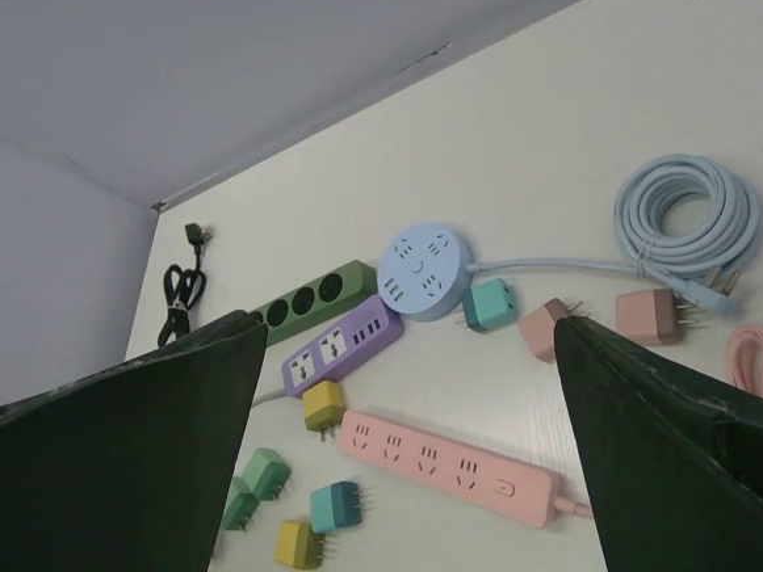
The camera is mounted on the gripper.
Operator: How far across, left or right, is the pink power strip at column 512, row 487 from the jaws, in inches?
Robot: 3.2 to the right
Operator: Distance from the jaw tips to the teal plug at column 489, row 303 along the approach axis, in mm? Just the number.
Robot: 205
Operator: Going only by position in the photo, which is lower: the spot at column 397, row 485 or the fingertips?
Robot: the spot at column 397, row 485
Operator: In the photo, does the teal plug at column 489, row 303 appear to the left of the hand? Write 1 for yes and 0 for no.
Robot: 0
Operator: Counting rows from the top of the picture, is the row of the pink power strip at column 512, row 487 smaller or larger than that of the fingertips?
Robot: larger
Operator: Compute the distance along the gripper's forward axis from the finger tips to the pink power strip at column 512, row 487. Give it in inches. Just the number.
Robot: 1.7
